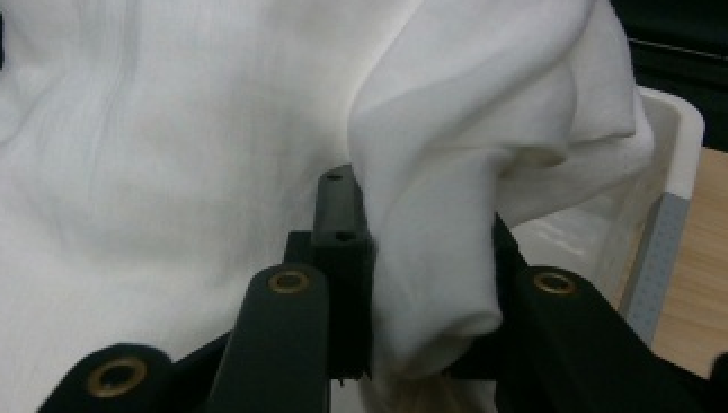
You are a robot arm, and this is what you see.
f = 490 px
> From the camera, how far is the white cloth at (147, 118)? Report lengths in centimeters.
11.3 centimeters
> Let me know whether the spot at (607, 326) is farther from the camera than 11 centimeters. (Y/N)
N
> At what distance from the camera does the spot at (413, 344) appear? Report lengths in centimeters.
7.4 centimeters
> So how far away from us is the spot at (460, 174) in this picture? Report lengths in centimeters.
7.8 centimeters
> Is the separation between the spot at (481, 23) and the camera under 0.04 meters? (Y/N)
N
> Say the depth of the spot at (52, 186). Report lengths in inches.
4.5 inches
